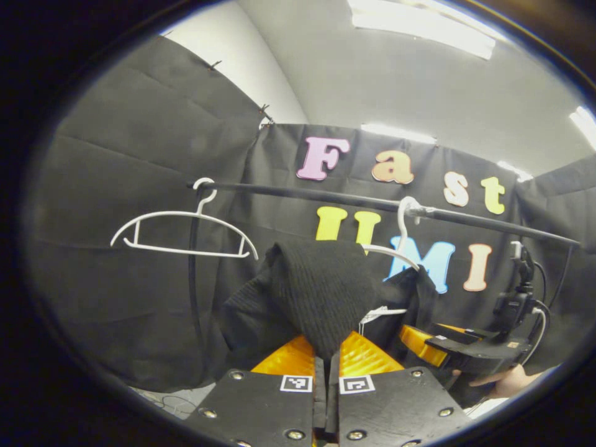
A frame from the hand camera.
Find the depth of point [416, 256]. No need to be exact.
About 75 centimetres.
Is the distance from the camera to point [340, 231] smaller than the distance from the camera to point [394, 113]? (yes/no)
Yes.
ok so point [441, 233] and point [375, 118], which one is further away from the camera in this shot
Point [375, 118].
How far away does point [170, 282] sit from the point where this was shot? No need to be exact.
About 77 centimetres.
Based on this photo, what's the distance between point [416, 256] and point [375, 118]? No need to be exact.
About 278 centimetres.
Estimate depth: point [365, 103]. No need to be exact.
About 229 centimetres.
